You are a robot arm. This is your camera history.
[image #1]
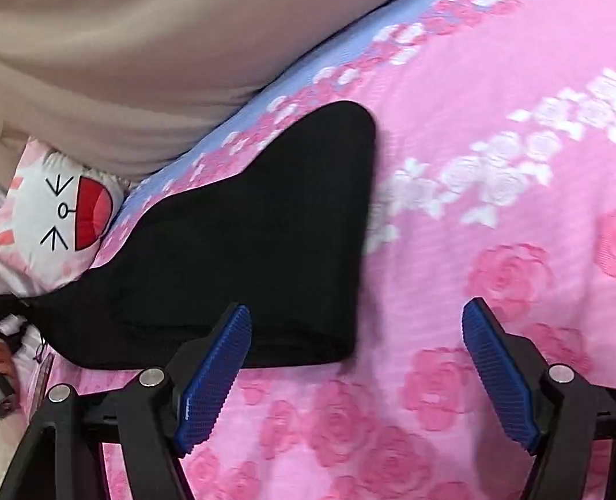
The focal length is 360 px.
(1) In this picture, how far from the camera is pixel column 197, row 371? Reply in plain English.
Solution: The distance from the camera to pixel column 197, row 371 is 8 centimeters.
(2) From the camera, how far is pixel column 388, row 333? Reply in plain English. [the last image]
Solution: From where the picture was taken, pixel column 388, row 333 is about 14 centimeters away.
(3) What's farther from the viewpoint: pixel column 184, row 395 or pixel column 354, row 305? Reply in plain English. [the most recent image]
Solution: Comparing how far pixel column 184, row 395 and pixel column 354, row 305 are from the camera, the farther is pixel column 354, row 305.
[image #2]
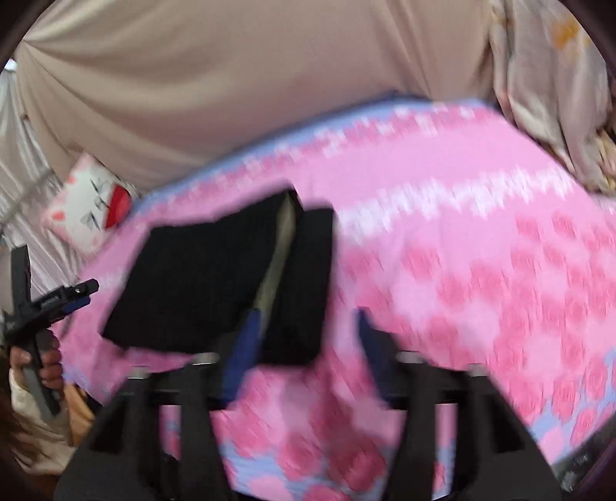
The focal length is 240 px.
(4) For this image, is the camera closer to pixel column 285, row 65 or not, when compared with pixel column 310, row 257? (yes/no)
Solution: no
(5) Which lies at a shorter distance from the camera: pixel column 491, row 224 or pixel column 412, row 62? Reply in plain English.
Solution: Between pixel column 412, row 62 and pixel column 491, row 224, the nearer to the camera turns out to be pixel column 491, row 224.
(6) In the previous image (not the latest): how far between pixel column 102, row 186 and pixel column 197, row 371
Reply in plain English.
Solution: A string stretched from pixel column 102, row 186 to pixel column 197, row 371 would measure 84 centimeters.
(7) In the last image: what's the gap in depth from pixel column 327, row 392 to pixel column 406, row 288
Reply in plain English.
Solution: Subtracting the depth of pixel column 327, row 392 from that of pixel column 406, row 288 gives 3 centimeters.
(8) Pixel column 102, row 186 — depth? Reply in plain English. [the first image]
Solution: The depth of pixel column 102, row 186 is 76 centimeters.
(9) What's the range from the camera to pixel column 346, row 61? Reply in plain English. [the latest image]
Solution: Seen from the camera, pixel column 346, row 61 lies at a depth of 36 centimeters.
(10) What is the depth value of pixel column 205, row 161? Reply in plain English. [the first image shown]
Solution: Seen from the camera, pixel column 205, row 161 lies at a depth of 53 centimeters.
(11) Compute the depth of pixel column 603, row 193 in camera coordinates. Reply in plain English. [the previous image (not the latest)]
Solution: The distance between the camera and pixel column 603, row 193 comes out to 10 centimeters.
